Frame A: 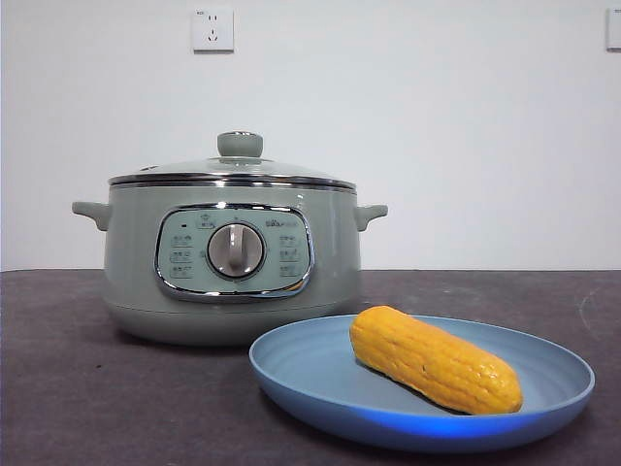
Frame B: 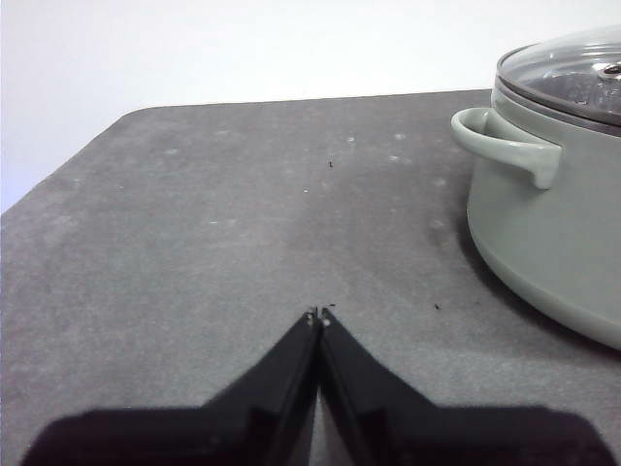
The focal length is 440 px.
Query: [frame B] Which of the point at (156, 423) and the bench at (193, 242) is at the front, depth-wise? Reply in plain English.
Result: The point at (156, 423) sits closer.
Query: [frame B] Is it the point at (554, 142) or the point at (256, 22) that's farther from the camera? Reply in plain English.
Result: The point at (256, 22) is further.
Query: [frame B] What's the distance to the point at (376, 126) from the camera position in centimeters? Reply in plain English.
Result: Roughly 62.8 centimetres from the viewpoint.
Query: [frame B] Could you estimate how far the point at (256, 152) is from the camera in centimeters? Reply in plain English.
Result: Roughly 57.8 centimetres.
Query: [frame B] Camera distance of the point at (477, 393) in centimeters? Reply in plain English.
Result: 24.8 centimetres, roughly.
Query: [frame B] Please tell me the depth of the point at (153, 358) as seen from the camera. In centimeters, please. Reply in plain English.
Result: Roughly 28.6 centimetres.
